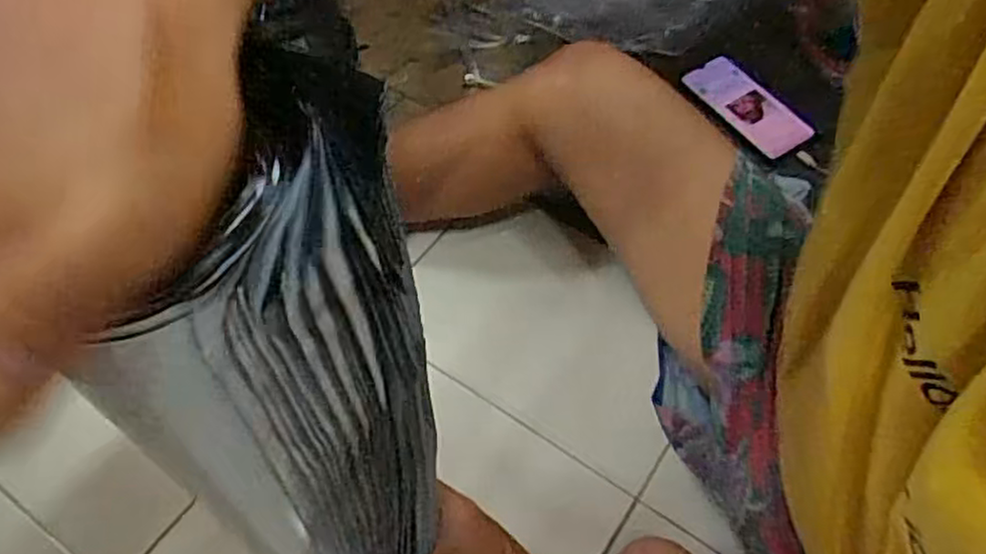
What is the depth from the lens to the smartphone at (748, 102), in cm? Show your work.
Edge pixels: (700, 66), (796, 148)
Real size parallel to the image plane ≈ 14.5 cm
Apparent size = √((796 − 700)² + (148 − 66)²) = 126 px
Focal length ≈ 730 px
Depth = focal length × real size / apparent size = 730 × 14.5 / 126 = 84.0 cm
